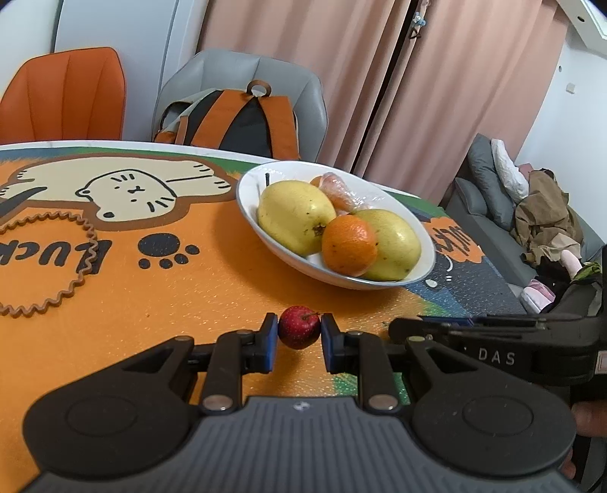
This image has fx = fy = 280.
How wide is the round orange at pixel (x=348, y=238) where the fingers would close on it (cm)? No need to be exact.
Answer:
Something like 4cm.
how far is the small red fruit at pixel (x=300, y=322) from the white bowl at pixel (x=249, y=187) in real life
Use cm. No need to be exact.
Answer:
Straight line: 17cm.
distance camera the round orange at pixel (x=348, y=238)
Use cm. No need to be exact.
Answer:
Roughly 18cm.
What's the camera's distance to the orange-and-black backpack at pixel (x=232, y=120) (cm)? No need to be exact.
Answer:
Around 59cm.
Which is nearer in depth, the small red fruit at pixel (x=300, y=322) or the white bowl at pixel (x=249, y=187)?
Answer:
Going with the small red fruit.
